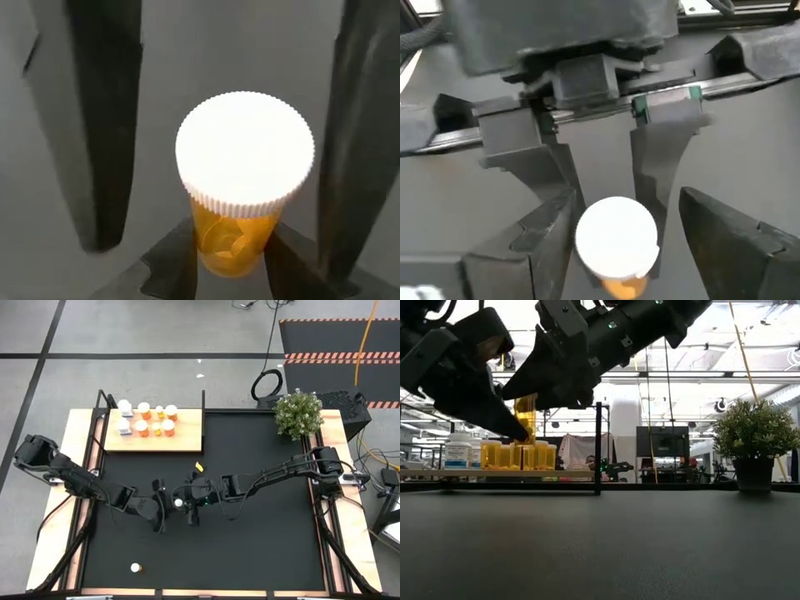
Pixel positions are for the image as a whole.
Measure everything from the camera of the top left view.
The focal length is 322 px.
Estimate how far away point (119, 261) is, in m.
0.183
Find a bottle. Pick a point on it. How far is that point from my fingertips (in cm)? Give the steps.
Where the fingertips would meet: at (229, 237), depth ≈ 11.0 cm
Bottle: at (238, 188), depth ≈ 6.1 cm
Forward = object depth - fingertip depth = 6.1 - 11.0 = -4.9 cm
Right of the fingertips ≈ -0.3 cm
Down from the fingertips ≈ -1.8 cm
Total distance = √(forward² + right² + down²) = √((-4.9)² + (-0.3)² + (-1.8)²) = 5.2 cm
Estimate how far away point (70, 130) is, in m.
0.062
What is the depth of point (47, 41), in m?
0.059
